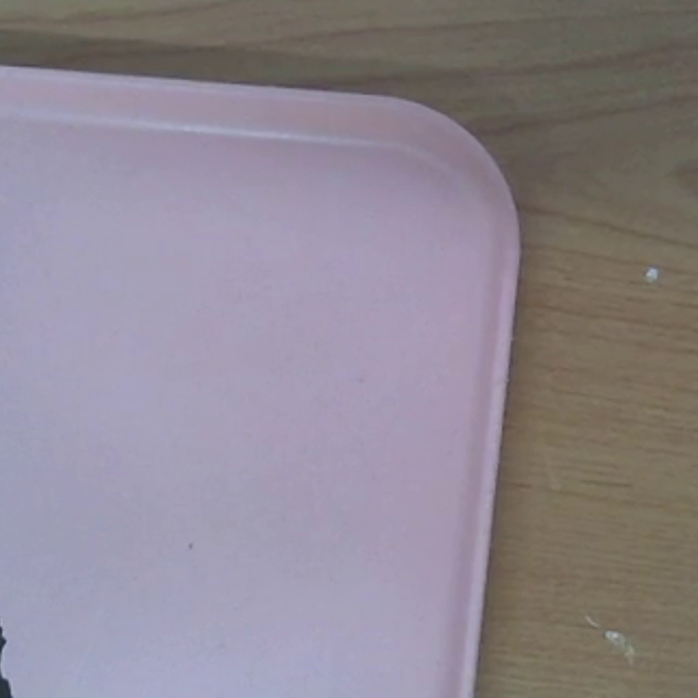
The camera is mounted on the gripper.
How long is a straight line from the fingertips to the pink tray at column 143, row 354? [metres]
approx. 0.129 m
